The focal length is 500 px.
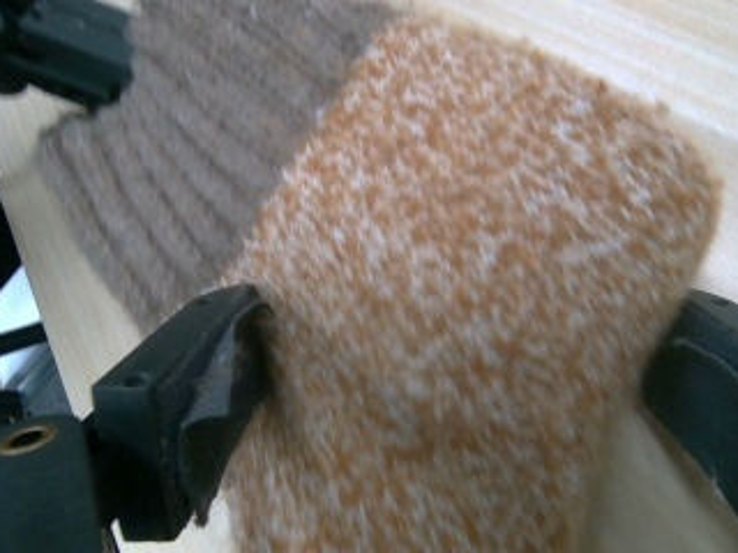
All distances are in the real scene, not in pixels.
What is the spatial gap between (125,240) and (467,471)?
0.16m

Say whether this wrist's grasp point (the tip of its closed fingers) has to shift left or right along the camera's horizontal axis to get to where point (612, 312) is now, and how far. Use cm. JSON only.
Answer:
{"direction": "right", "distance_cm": 2.4}

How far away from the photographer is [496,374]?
8.3 cm

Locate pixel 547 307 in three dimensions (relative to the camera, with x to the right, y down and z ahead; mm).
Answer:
(30, 5, 83)

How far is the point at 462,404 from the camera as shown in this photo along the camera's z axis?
84 mm

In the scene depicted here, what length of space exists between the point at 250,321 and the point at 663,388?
7.4cm

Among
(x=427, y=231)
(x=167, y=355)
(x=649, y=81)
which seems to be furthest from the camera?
(x=649, y=81)

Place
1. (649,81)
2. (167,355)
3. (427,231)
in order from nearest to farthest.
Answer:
(167,355)
(427,231)
(649,81)

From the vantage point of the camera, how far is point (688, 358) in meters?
0.07

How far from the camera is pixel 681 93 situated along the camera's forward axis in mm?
113

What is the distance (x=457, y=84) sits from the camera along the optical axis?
0.382 ft

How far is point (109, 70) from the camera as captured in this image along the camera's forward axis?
13.7 centimetres

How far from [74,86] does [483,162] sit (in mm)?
112

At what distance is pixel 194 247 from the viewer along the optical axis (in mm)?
171

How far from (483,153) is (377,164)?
0.080ft

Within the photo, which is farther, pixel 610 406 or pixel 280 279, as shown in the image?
pixel 280 279

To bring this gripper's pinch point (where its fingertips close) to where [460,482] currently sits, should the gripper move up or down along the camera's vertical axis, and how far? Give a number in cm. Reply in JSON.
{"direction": "down", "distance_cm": 2.8}

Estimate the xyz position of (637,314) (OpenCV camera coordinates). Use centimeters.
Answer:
(4.5, 0.6, 8.0)

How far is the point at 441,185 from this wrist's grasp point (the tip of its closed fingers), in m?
0.03

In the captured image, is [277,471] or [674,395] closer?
[674,395]

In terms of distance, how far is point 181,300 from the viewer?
0.556 ft

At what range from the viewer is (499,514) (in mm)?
81

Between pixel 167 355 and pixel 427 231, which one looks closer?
pixel 167 355

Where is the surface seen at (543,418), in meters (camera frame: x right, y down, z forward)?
(0.029, 0.023, 0.080)

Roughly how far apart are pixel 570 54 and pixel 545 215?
0.221ft

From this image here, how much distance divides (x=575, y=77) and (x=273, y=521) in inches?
4.36

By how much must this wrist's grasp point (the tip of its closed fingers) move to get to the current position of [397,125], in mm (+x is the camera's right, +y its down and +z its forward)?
(-10, -42, 6)
